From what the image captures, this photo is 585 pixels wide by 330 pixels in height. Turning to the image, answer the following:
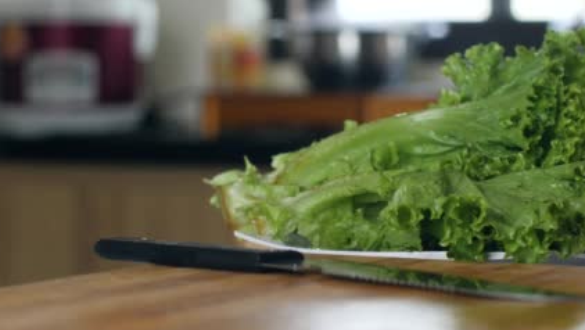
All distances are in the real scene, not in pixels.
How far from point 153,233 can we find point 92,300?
194 centimetres

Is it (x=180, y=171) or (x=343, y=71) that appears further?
(x=343, y=71)

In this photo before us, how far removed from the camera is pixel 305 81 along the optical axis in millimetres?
3632

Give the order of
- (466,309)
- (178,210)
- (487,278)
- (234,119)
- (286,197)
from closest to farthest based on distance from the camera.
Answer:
(466,309) → (487,278) → (286,197) → (178,210) → (234,119)

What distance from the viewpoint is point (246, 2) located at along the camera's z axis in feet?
12.5

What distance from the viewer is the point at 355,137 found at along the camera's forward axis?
4.20 ft

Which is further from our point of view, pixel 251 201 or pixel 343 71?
pixel 343 71

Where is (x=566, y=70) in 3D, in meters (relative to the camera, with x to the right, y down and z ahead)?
(0.22, -0.08, 1.25)

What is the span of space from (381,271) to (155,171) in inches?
76.5

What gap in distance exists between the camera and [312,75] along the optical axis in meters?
3.54

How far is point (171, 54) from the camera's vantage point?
376 cm

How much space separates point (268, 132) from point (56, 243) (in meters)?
0.52

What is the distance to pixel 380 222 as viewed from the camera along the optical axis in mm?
1220

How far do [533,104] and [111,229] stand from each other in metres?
1.83

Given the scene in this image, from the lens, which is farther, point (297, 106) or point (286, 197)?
point (297, 106)

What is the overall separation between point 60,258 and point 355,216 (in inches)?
73.8

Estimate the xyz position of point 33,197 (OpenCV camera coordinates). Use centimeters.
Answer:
(-52, 7, 304)

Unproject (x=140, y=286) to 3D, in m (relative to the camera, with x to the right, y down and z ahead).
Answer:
(-0.10, 0.08, 0.99)

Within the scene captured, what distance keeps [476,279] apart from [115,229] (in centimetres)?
198

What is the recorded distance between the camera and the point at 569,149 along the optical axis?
119 centimetres

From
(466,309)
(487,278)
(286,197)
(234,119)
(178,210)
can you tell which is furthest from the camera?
(234,119)

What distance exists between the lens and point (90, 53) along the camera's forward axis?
3.20 meters

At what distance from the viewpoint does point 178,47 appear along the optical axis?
3757mm
